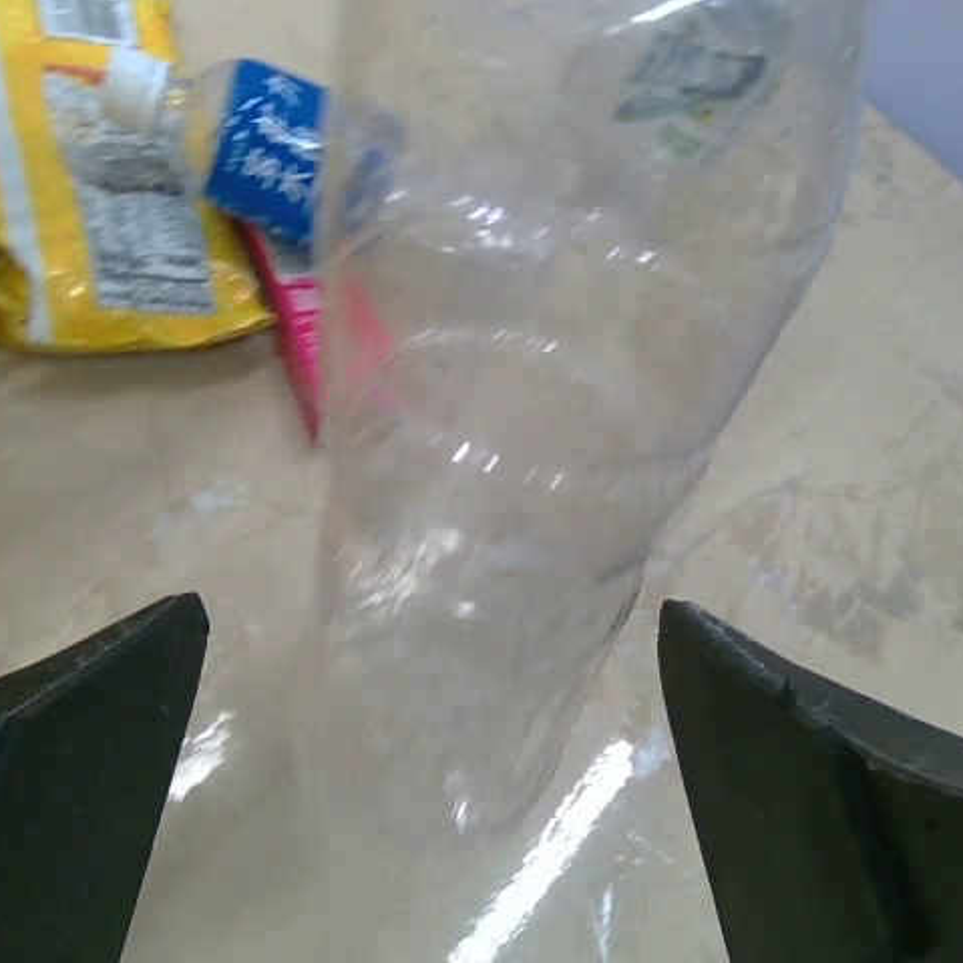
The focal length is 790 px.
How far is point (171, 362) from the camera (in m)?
0.346
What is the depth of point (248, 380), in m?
0.353
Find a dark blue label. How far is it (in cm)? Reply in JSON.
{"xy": [264, 177], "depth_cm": 31.5}
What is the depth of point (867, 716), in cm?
9.0
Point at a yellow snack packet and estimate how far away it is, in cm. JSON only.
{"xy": [77, 258], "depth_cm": 30.9}
